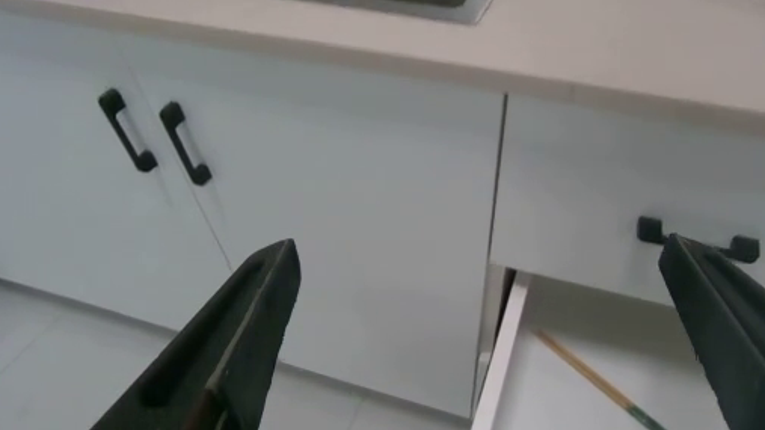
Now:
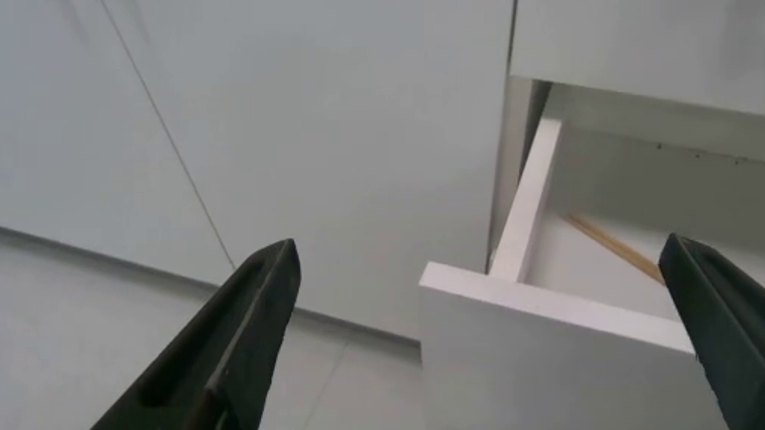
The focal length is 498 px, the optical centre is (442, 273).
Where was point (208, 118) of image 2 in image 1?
hidden
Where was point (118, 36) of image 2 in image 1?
[198, 209]
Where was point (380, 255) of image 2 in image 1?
[392, 351]
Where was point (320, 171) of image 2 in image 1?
[347, 298]
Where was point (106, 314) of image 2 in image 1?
hidden
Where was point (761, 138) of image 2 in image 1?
hidden
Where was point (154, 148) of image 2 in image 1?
[215, 271]
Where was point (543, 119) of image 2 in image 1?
[515, 285]
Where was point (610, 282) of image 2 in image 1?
[564, 388]
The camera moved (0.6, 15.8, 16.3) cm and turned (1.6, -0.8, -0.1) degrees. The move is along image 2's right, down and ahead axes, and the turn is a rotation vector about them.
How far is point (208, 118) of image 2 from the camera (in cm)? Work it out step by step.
Same point in image 1: hidden, so can't triangulate
Estimated depth ≈ 50.4 cm
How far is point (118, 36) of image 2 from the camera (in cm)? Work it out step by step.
Same point in image 1: (198, 209)
Lens distortion: small
Without the rotation = (198, 209) rotated by (-1.6, 0.8, 0.1) degrees = (207, 223)
Parallax in y = 223 - 36 = 187 px
Pixels from centre = 223 - 273 = -50 px
Depth = (focal length × move down - pixels from centre × move ahead) / parallax = (498 × 15.8 - (-50) × 16.3) / 187 = (7868.4 - (-815)) / 187 = 8683.4 / 187 = 46.4 cm
